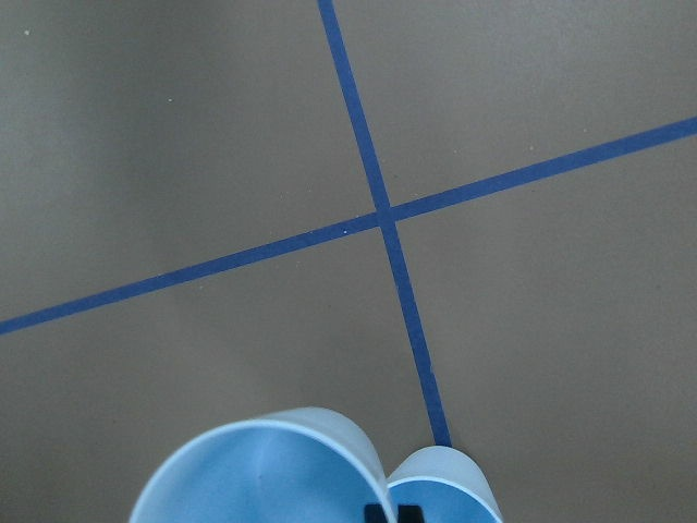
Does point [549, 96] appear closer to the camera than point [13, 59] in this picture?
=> Yes.
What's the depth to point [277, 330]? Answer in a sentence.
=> The scene depth at point [277, 330] is 0.344 metres.
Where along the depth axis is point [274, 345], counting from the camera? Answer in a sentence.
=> The distance from the camera to point [274, 345] is 0.344 metres.
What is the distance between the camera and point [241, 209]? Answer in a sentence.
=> From the viewpoint of this photo, point [241, 209] is 0.354 metres away.
